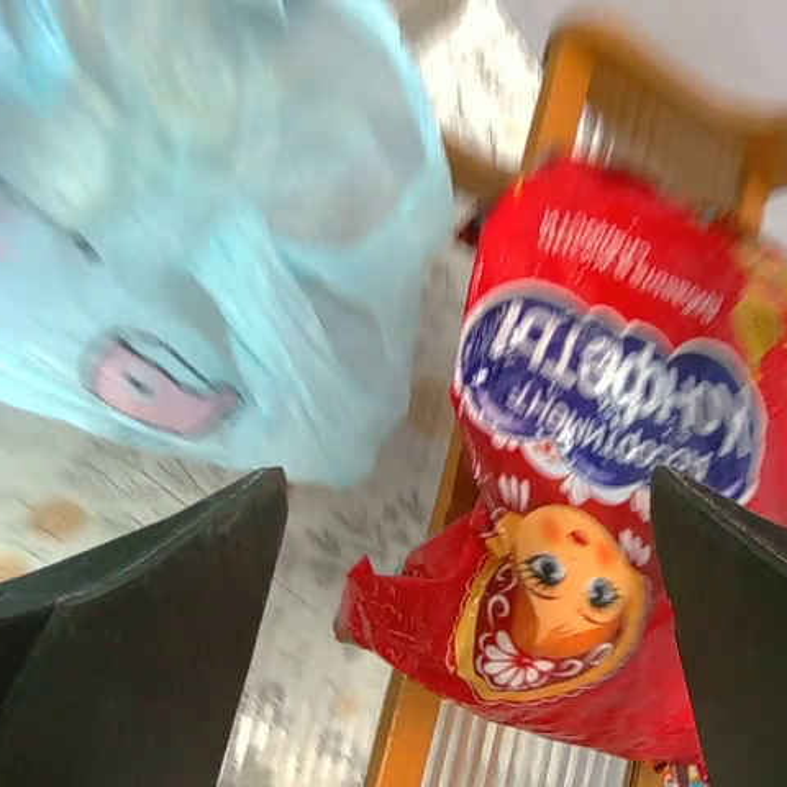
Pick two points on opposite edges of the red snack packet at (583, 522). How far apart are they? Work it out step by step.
True size: about 18.7 cm
Opposite edges: (506, 723), (699, 221)
Apparent size = sqrt((699 - 506)^2 + (723 - 221)^2) = 538 px
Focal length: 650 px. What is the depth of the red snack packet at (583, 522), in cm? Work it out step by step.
Depth = focal length * true size / apparent size = 650 * 18.7 / 538 = 22.6 cm
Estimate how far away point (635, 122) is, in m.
0.311
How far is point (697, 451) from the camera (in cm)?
21.8
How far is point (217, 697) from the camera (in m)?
0.110
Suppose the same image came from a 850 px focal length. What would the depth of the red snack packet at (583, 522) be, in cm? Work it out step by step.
Depth = focal length * true size / apparent size = 850 * 18.7 / 538 = 29.5 cm
